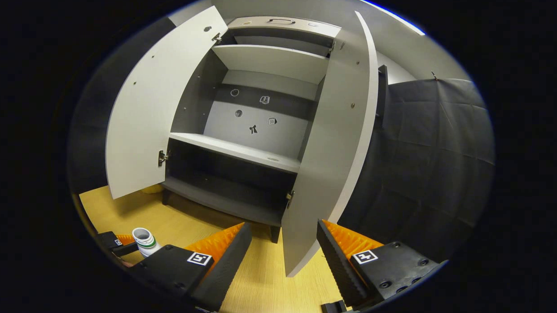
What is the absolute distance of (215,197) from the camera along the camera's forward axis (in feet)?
1.599

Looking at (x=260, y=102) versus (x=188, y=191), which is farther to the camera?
(x=260, y=102)

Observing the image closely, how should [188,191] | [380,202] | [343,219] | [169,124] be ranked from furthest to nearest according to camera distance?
[343,219]
[380,202]
[188,191]
[169,124]

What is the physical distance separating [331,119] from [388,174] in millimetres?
874

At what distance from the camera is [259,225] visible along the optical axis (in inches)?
22.66

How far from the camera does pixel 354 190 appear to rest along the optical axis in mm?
1000

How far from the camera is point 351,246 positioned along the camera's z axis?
77mm

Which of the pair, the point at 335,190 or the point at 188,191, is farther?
the point at 188,191

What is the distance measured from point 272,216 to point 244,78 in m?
0.727

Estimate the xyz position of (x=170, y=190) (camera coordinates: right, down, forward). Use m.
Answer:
(-0.418, 0.144, 0.417)

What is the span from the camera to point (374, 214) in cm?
76.2

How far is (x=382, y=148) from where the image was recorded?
0.875 meters

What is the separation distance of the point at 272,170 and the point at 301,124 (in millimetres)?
281

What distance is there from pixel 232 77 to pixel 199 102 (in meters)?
0.244

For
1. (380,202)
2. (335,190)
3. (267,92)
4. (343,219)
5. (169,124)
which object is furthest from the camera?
(343,219)

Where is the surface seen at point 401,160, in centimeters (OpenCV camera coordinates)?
(82.8, 2.5, 69.0)

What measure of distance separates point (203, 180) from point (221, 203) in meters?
0.201

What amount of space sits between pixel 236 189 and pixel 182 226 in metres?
0.314

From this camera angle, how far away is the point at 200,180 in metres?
0.577

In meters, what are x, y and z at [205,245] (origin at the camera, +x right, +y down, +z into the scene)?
(-0.060, 0.081, 0.083)

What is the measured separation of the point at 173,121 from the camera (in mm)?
389

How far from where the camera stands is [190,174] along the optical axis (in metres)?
0.589
